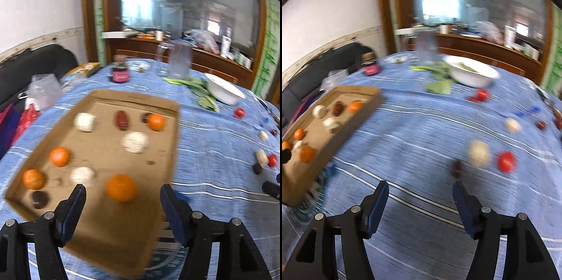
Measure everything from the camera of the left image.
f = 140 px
- Teleop here, how wide is the round orange mandarin near (x=121, y=187) so I can set the jaws?
- The width of the round orange mandarin near (x=121, y=187) is 3.8 cm.
- Estimate the real-world distance between the pink label near (x=119, y=72) and the shallow brown cardboard tray near (x=135, y=248).
- The distance from the pink label near (x=119, y=72) to the shallow brown cardboard tray near (x=135, y=248) is 43.4 cm.
- In terms of distance to the camera, which is greater: the round orange mandarin near (x=121, y=187) or the pink label near (x=119, y=72)?
- Comparing the round orange mandarin near (x=121, y=187) with the pink label near (x=119, y=72), the object at greater depth is the pink label.
